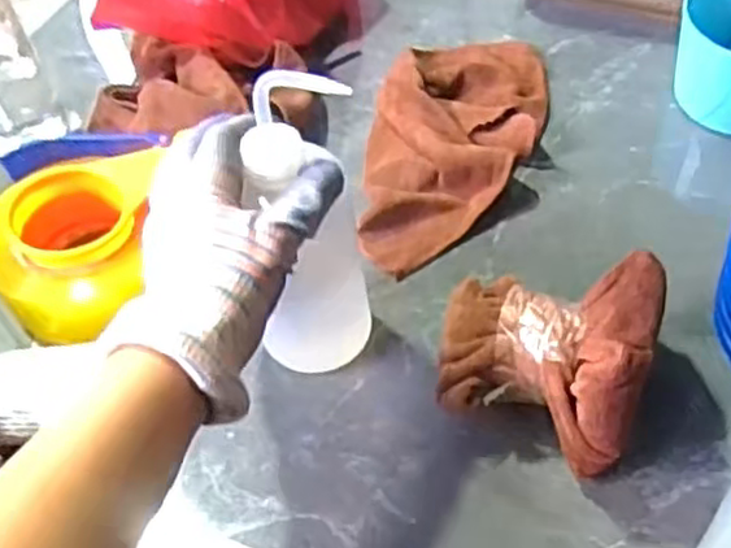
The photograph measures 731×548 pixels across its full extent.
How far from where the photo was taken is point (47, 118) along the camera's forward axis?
71.8 centimetres

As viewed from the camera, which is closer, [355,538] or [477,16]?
[355,538]

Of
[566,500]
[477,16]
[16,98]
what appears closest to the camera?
[566,500]

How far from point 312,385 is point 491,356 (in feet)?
0.421

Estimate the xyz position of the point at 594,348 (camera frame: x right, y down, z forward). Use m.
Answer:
(0.118, 0.039, 0.433)

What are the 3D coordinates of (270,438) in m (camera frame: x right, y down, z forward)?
(-0.057, 0.102, 0.530)

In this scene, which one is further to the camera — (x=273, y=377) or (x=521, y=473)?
(x=273, y=377)

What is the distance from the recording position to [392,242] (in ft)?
2.033

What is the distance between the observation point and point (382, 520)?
0.487 m

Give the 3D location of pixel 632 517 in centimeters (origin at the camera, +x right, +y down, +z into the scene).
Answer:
(15.3, 13.9, 46.7)

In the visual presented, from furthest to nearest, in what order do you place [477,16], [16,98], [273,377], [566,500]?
[477,16], [16,98], [273,377], [566,500]

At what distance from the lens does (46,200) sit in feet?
1.980

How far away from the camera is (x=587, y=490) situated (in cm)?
48.2

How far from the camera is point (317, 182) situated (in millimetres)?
444

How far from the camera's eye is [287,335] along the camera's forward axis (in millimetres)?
558

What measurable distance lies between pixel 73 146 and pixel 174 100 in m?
0.083

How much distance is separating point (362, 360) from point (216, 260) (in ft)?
0.599

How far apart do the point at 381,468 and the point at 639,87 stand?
395 mm

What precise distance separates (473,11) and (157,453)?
1.863ft

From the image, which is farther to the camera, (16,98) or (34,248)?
(16,98)

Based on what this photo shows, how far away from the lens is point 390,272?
23.81 inches

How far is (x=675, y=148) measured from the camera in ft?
2.326

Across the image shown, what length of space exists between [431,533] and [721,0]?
463 mm
